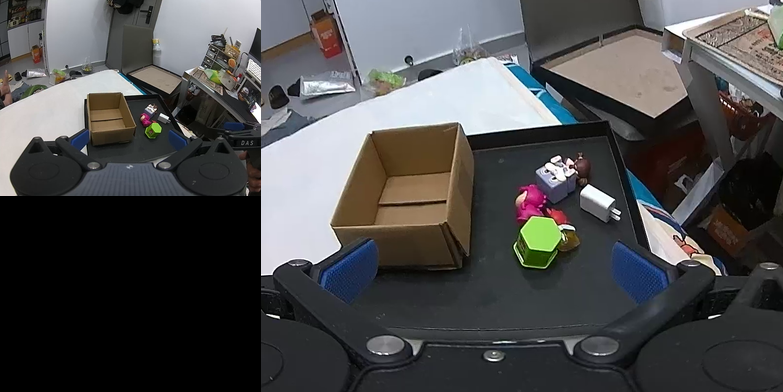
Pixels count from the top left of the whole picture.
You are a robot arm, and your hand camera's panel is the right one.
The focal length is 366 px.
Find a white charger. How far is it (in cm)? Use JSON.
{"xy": [597, 203], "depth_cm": 48.0}
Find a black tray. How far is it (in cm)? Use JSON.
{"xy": [516, 299], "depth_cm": 43.1}
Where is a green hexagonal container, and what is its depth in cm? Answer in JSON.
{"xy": [536, 240], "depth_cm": 42.7}
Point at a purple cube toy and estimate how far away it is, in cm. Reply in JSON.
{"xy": [553, 179], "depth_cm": 52.2}
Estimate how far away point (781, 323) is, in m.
0.051
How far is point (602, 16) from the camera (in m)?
0.988
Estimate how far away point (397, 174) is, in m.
0.612
